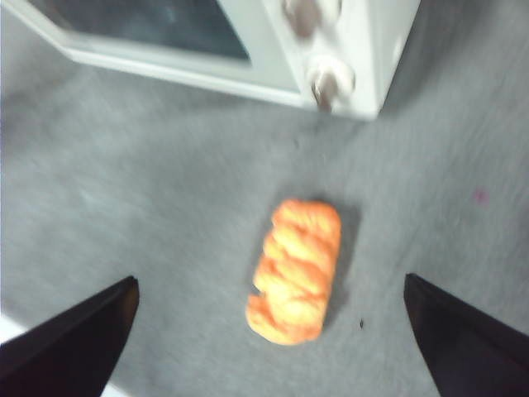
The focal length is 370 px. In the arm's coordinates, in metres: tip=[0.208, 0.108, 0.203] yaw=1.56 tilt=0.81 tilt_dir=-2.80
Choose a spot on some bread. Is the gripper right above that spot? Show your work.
Bread: pixel (295, 268)
Going straight down, the gripper lands at: (353, 321)
Error right in the image ≈ -0.033 m
Error up in the image ≈ 0.035 m
Image right, in the arm's axes = (cos(yaw), sin(yaw)) = (cos(1.56), sin(1.56)) = (0.011, 1.000)
Image up, in the arm's axes = (-sin(yaw), cos(yaw)) = (-1.000, 0.011)
Move = error right * image right + error up * image up = -0.033 * (0.011, 1.000) + 0.035 * (-1.000, 0.011) = (-0.035, -0.033) m
Target = tip + move = (0.208, 0.108) + (-0.035, -0.033) = (0.173, 0.075) m
Distance to move = sqrt((-0.035)^2 + (-0.033)^2) = 0.048 m
Lined up (within 0.02 m)? 0.048 >= 0.02, so no
